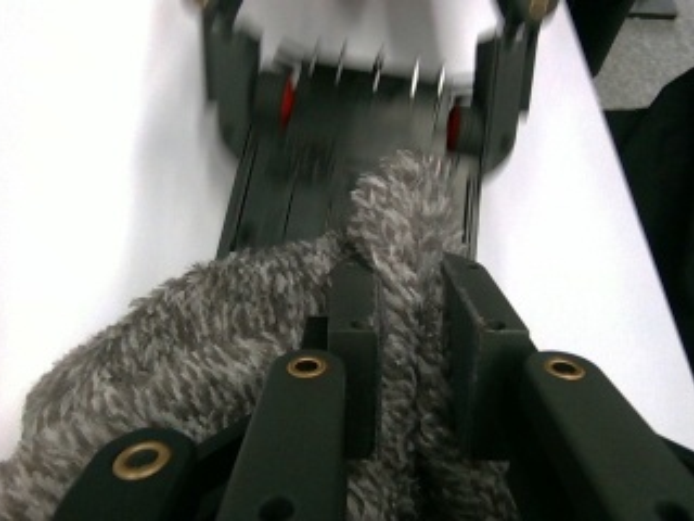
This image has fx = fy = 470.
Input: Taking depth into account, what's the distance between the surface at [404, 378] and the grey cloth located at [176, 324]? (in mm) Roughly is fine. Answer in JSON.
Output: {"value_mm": 44}
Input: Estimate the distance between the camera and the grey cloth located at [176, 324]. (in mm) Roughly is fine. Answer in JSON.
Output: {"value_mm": 90}
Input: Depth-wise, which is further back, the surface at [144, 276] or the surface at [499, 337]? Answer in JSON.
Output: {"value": "surface at [144, 276]"}
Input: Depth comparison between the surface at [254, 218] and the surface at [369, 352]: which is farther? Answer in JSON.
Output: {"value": "surface at [254, 218]"}
